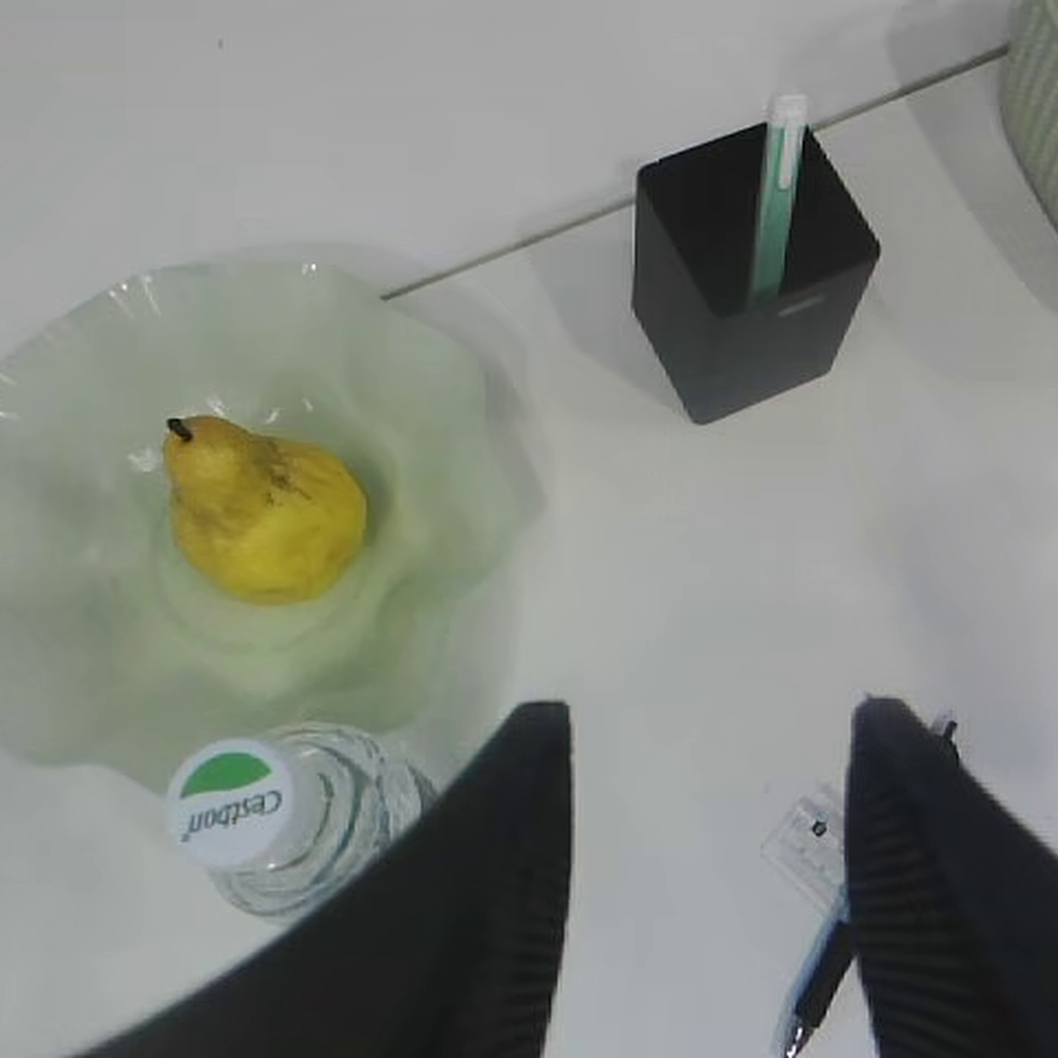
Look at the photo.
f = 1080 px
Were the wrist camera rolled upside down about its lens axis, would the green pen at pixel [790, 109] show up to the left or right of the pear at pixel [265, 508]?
Left.
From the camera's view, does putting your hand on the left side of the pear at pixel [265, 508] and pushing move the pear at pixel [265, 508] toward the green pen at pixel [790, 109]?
Yes.
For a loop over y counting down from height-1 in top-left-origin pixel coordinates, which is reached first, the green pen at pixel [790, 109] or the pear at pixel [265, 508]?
The pear.
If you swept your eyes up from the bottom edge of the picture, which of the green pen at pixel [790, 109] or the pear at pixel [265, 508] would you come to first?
The pear.
